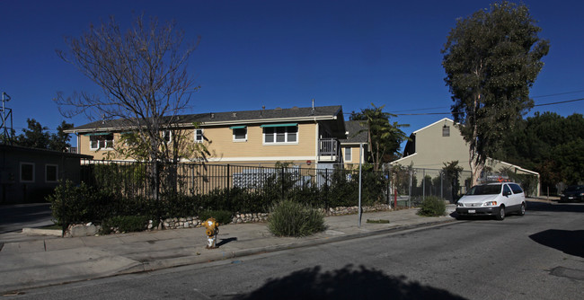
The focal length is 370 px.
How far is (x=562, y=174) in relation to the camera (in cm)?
4119

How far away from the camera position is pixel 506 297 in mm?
5191

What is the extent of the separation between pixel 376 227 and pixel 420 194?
1265 cm

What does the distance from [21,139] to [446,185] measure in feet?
154

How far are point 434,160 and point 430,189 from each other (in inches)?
629

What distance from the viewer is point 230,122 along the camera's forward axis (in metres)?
22.3

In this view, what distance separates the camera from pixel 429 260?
770cm

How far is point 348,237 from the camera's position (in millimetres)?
11164

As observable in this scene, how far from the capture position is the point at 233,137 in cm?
2269

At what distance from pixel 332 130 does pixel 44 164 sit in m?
19.6

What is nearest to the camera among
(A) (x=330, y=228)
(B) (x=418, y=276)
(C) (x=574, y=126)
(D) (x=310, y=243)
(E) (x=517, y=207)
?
(B) (x=418, y=276)

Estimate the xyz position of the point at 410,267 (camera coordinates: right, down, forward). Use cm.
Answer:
(227, 225, 709)

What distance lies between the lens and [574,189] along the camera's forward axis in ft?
106

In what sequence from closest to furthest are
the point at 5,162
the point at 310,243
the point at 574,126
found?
the point at 310,243 < the point at 5,162 < the point at 574,126

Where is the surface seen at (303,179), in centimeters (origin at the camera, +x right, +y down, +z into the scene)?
(48, 124, 1567)

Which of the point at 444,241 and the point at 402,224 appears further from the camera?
the point at 402,224

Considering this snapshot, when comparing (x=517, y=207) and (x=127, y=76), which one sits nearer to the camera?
(x=127, y=76)

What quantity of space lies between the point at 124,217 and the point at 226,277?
5337 mm

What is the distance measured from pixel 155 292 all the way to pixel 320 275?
274 centimetres

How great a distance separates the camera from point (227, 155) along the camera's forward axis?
22766mm

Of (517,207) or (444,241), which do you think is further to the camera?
(517,207)

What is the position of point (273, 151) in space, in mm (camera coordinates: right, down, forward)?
(-1105, 81, 22141)

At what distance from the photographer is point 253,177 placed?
14102 mm
